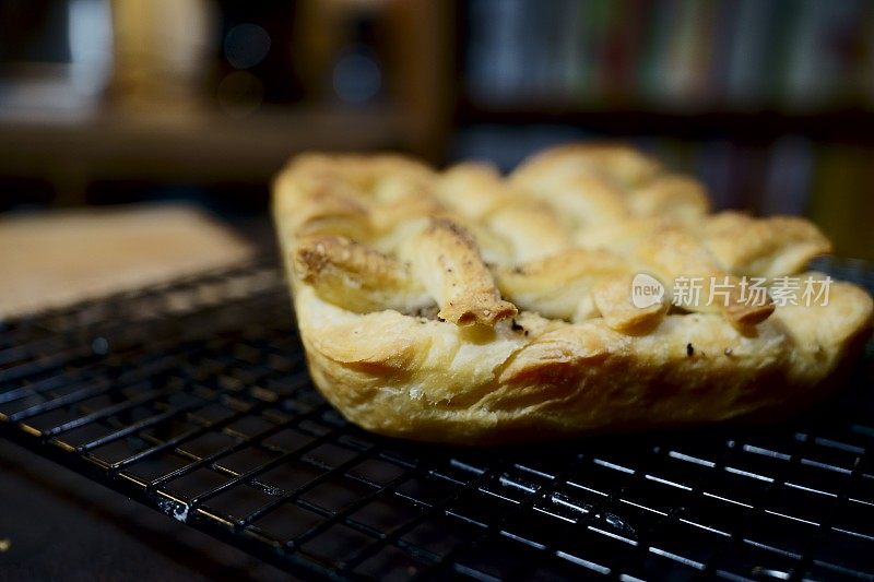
### What depth does the camera see the golden brown pastry crust @ (544, 298) at?
302 mm

